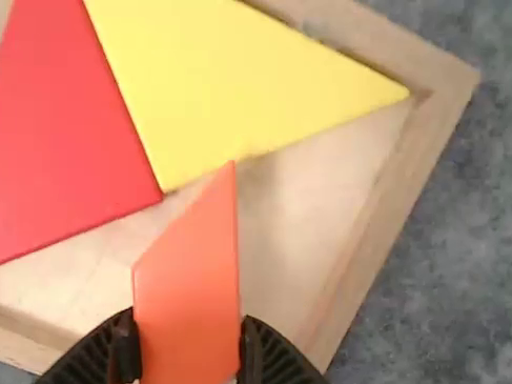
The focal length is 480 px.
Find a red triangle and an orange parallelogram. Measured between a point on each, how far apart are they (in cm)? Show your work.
Red triangle: at (39, 147), depth ≈ 12.0 cm
Orange parallelogram: at (186, 305), depth ≈ 11.7 cm
Offset across the image ≈ 5.4 cm
Depth offset = 12.0 − 11.7 = 0.3 cm
Total distance = √(offset across the image² + depth offset²) = √(5.4² + 0.3²) = 5.4 cm
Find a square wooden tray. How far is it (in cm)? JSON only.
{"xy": [412, 158], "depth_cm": 12.7}
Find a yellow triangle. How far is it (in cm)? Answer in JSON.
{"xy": [223, 74], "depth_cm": 12.0}
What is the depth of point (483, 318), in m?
0.145
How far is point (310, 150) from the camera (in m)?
0.130
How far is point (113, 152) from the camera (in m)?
0.121
